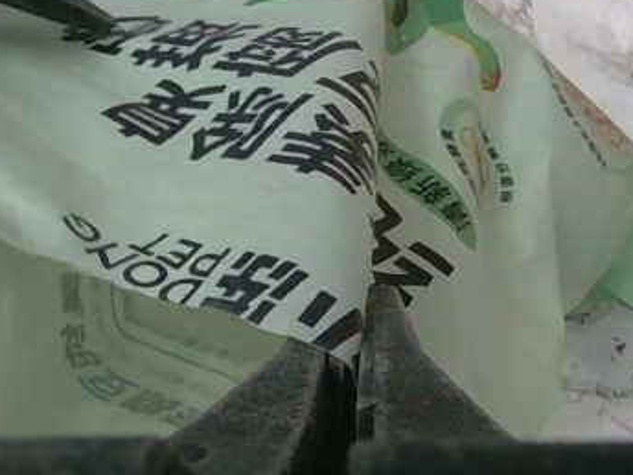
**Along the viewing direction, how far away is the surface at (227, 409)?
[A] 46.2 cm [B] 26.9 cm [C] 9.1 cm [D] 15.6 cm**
[C] 9.1 cm

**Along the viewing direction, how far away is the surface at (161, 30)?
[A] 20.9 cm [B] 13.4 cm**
[A] 20.9 cm

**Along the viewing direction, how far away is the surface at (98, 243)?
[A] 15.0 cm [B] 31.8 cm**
[A] 15.0 cm

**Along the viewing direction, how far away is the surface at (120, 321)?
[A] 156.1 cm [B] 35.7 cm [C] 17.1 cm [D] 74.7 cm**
[C] 17.1 cm

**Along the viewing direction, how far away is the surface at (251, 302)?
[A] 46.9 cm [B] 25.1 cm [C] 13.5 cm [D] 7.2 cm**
[C] 13.5 cm

